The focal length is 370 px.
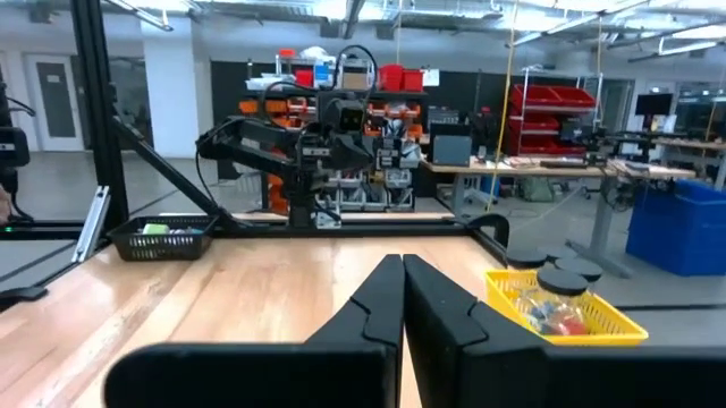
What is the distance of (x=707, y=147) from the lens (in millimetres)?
4056

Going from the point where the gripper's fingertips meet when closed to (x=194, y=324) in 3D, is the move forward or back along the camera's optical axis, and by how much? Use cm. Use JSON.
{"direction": "forward", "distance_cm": 34.2}

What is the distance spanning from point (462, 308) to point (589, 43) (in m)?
5.563

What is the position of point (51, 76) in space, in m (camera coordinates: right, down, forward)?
(-3.391, -1.366, 3.913)

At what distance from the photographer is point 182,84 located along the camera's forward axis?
4574 mm

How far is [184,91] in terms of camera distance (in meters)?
4.594

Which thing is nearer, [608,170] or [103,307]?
[103,307]

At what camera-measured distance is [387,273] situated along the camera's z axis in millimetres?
90

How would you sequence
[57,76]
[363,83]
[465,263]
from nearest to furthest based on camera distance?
[465,263], [363,83], [57,76]

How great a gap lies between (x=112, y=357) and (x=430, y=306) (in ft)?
1.468

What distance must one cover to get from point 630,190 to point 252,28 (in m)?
4.377

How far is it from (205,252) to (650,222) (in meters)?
2.898

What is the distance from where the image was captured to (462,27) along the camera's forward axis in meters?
4.369

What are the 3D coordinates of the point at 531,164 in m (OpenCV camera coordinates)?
(1.033, -0.242, 2.297)

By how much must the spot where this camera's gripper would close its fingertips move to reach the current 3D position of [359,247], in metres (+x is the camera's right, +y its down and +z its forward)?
(-0.025, 0.068, 0.609)

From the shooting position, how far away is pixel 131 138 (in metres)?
0.665

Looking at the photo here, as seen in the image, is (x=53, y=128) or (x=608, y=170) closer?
(x=608, y=170)

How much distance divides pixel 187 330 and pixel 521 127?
3.855m

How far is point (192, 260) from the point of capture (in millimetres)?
635

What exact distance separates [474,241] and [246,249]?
1.492 ft

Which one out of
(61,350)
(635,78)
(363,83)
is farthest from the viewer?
(635,78)

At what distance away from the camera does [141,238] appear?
605 mm

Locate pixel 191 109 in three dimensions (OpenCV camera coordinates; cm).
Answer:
(-223.1, -119.7, 464.7)

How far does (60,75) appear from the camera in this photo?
392.1 cm

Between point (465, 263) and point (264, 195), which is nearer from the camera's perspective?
point (465, 263)

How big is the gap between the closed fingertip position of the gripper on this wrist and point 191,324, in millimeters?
432

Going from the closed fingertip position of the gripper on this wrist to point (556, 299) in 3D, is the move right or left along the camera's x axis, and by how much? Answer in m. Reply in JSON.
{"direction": "right", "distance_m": 0.182}
